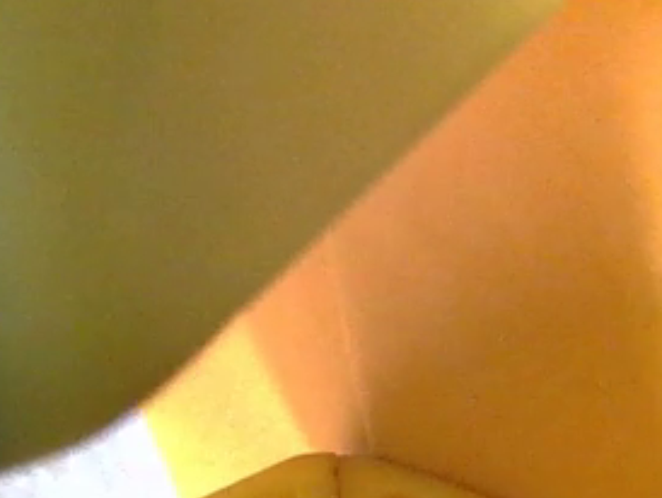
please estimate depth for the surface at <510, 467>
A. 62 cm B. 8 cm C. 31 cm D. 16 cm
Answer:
B.
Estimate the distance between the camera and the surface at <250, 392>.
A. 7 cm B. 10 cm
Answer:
B.
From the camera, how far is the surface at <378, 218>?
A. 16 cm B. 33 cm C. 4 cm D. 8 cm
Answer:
D.
